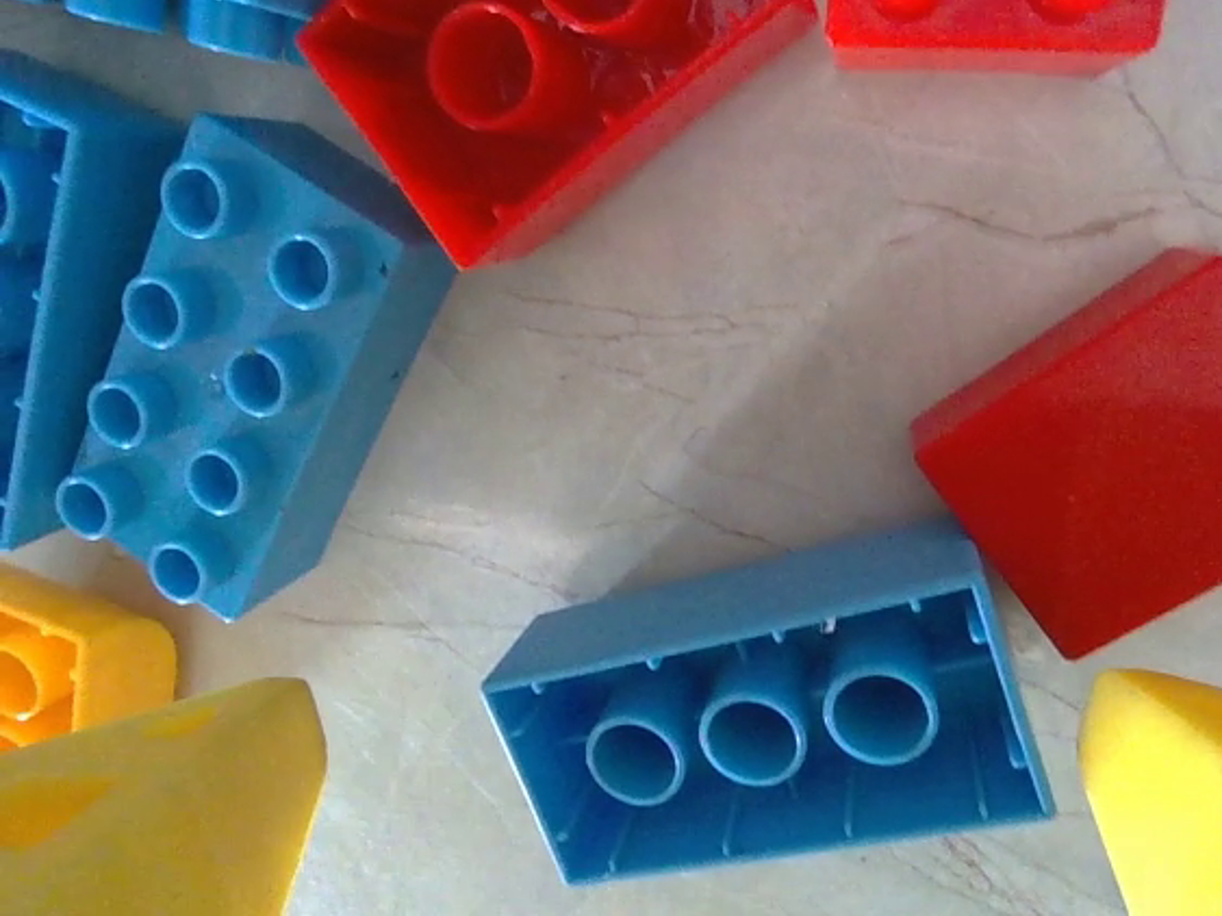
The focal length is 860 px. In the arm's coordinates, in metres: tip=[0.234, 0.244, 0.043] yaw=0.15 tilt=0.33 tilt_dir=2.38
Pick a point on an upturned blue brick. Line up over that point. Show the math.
Upturned blue brick: pixel (771, 732)
Spot straight below the gripper: (716, 667)
Offset right in the image ≈ 0.007 m
Offset up in the image ≈ -0.010 m
Image right, in the arm's axes = (cos(yaw), sin(yaw)) = (cos(0.15), sin(0.15)) = (0.989, 0.149)
Image up, in the arm's axes = (-sin(yaw), cos(yaw)) = (-0.149, 0.989)
Move = offset right · image right + offset up · image up = 0.007 · (0.989, 0.149) + (-0.010) · (-0.149, 0.989) = (0.008, -0.009) m
New position = tip + move = (0.234, 0.244) + (0.008, -0.009) = (0.242, 0.235) m
Length of the move = √(0.008² + (-0.009)²) = 0.012 m
Lined up to begin with (within 0.02 m)? 0.012 < 0.02, so yes
